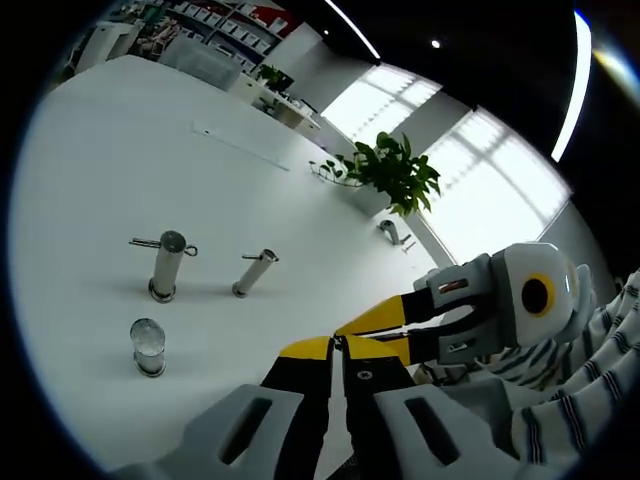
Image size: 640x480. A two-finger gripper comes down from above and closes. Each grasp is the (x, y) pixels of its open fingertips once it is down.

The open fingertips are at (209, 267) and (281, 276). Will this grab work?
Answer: Yes

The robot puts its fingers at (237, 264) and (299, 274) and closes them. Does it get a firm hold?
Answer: No

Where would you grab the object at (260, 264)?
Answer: [[242, 296], [256, 253]]

